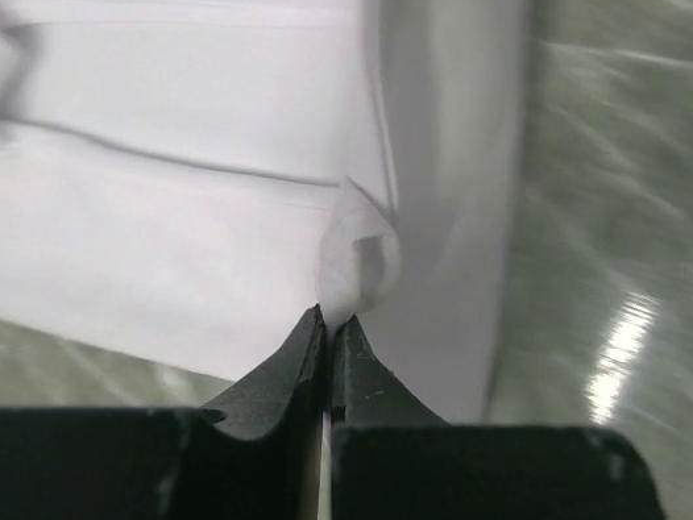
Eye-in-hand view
Tell me the distance from the viewpoint to point (506, 190). (in mm) A rough figure will do.
192 millimeters

So how far away from us is the pinched cloth near (355, 261) in this picture (mm)? A rough figure will do.
152 millimeters

What's the camera's distance to point (604, 282) (mm)? A rough figure will do.
185 millimeters

Which of the two, point (638, 190) or point (54, 111), is further from the camera?
Point (54, 111)

Which is farther from the spot the photo was taken from, point (560, 190) or point (74, 216)?
Point (74, 216)

For this image, determine the depth of point (622, 223). (in mm) A rough figure will do.
181 millimeters

